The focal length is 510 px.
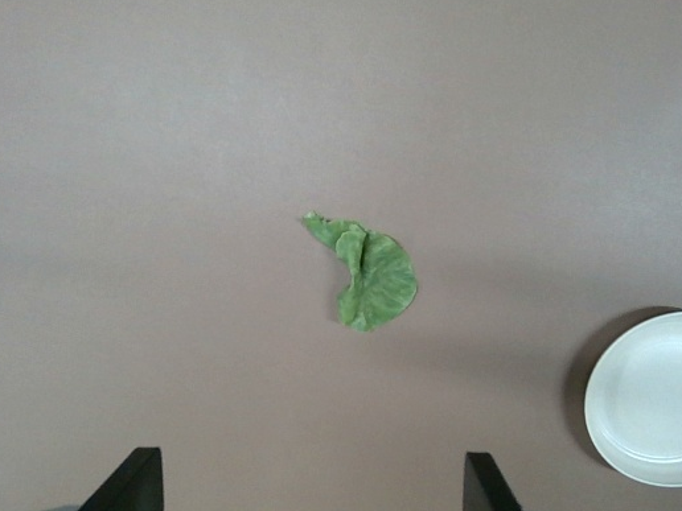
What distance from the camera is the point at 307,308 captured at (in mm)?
571

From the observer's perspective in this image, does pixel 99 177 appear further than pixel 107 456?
No

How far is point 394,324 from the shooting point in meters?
0.565

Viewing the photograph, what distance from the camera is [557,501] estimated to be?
575mm

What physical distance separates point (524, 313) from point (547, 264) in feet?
0.191

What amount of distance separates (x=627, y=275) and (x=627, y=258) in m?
0.019

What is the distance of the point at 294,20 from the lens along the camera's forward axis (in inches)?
21.08

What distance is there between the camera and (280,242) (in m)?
0.564

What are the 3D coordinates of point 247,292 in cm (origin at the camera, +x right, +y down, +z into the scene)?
(-10.4, 4.2, 57.4)

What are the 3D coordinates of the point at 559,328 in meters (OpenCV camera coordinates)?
(0.239, 0.080, 0.552)

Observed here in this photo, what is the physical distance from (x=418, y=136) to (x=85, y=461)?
1.807 feet

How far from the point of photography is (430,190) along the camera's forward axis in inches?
21.48

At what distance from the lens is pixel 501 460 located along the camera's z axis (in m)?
0.575

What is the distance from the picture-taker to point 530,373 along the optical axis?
56.0 cm

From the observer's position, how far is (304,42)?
1.762 feet

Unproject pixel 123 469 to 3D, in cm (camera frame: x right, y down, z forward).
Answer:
(-5.8, 5.7, 13.3)

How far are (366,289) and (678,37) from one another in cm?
39.8

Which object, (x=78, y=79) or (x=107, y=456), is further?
(x=107, y=456)

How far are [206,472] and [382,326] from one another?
27.9 cm

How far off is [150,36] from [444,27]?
305mm

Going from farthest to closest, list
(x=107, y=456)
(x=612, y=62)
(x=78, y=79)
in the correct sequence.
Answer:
1. (x=107, y=456)
2. (x=78, y=79)
3. (x=612, y=62)

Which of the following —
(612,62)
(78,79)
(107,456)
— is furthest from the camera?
(107,456)

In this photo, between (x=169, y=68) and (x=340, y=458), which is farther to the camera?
(x=340, y=458)
